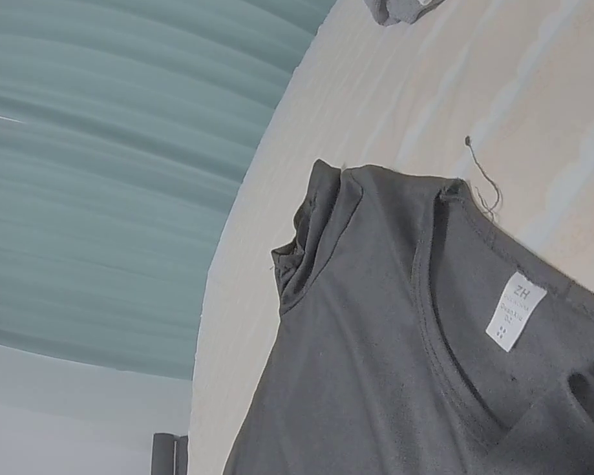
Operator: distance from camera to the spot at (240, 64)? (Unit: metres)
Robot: 1.49 metres
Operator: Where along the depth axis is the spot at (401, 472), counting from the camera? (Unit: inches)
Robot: 6 inches
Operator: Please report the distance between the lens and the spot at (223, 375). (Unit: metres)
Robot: 0.70 metres
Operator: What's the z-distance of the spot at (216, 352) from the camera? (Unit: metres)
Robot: 0.87 metres
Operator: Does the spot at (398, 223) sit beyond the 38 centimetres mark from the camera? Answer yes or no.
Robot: No
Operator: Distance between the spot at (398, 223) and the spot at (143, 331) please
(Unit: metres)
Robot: 2.39 metres
